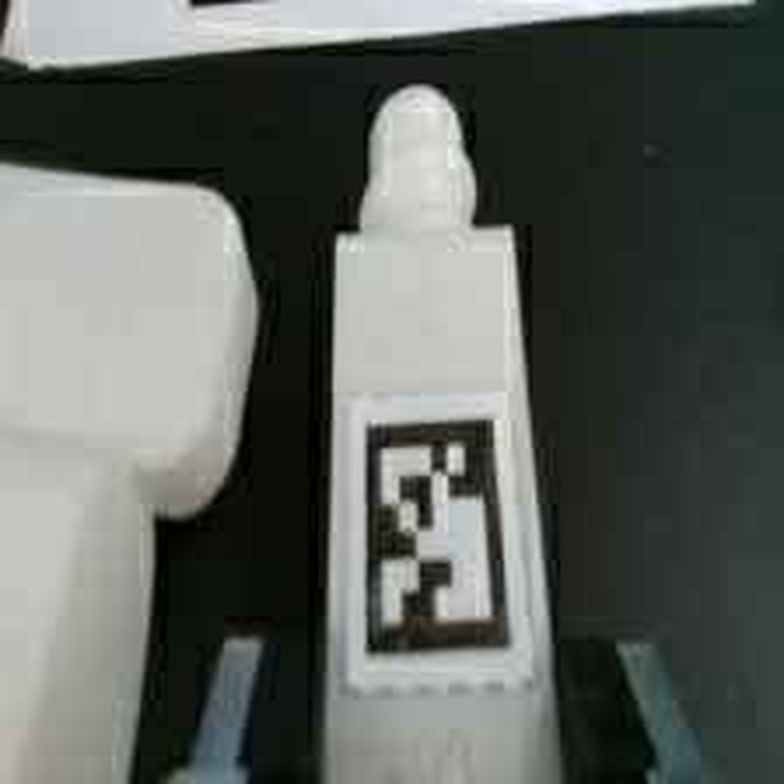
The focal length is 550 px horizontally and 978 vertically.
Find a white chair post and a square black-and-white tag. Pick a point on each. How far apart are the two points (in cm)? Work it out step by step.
White chair post: at (428, 351), depth ≈ 8.0 cm
Square black-and-white tag: at (435, 526), depth ≈ 7.2 cm
Gap across the image ≈ 1.3 cm
Depth gap = 8.0 − 7.2 = 0.8 cm
Straight-line distance = √(gap across the image² + depth gap²) = √(1.3² + 0.8²) = 1.5 cm
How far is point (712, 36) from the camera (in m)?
0.151
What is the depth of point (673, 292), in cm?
12.7
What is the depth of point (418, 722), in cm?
6.6
